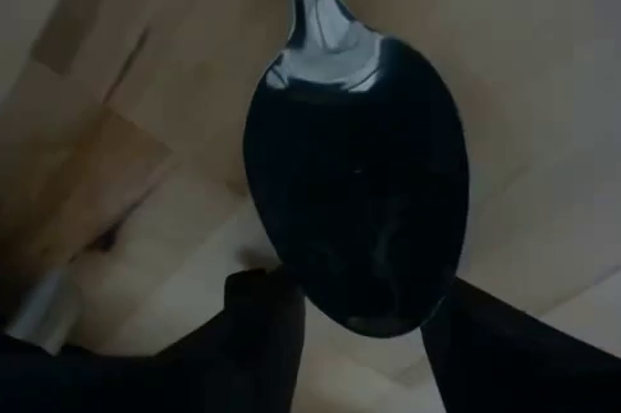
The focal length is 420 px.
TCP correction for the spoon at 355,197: Left by 6 millimeters, then up by 32 millimeters.
